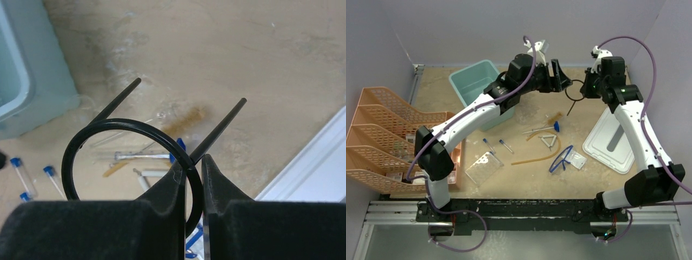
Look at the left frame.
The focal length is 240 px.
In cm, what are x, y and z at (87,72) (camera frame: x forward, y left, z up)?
(46.2, 16.1, 10.8)

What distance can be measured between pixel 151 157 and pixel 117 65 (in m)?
0.181

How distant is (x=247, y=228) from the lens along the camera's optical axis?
0.101 feet

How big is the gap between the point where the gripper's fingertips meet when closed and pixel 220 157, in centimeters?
25.7

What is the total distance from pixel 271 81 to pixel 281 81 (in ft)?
0.052

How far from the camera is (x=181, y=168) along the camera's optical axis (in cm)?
11.5

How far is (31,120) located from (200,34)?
32.6 centimetres

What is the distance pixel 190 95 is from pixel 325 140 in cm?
23.1

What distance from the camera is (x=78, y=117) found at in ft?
1.517

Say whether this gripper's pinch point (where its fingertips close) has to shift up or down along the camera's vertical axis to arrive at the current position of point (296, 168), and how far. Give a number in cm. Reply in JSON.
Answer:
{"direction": "down", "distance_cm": 4.4}

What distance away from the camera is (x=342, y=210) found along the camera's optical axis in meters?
0.031

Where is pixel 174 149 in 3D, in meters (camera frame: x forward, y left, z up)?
(0.118, -0.001, -0.010)

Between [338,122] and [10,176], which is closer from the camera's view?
[338,122]

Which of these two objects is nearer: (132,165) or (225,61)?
(225,61)

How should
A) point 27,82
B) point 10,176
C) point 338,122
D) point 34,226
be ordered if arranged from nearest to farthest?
point 34,226, point 27,82, point 338,122, point 10,176

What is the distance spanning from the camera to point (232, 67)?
0.396 metres

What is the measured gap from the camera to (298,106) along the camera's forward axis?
36.7 centimetres

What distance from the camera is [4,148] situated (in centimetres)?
49.9

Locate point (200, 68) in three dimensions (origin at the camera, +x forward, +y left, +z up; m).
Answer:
(0.409, -0.049, 0.106)

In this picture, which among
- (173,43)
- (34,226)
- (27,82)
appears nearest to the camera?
(34,226)

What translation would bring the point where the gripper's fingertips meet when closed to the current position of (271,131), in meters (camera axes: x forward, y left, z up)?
(0.227, -0.150, 0.015)

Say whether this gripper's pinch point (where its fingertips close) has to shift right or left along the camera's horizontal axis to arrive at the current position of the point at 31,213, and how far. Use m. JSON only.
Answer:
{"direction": "left", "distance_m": 0.035}

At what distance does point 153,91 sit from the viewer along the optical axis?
42.9 cm

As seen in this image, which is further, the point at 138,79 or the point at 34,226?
the point at 138,79

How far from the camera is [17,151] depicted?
492 millimetres

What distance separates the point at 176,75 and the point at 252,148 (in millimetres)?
184

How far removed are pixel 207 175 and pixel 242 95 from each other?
12.45 inches
